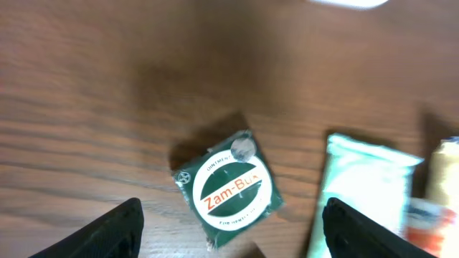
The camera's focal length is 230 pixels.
Q: How much does the wrist need to advance for the fingertips to be even with the green packet at pixel (224, 181)? No need to be exact. Tell me briefly.
A: Looks like 2 inches.
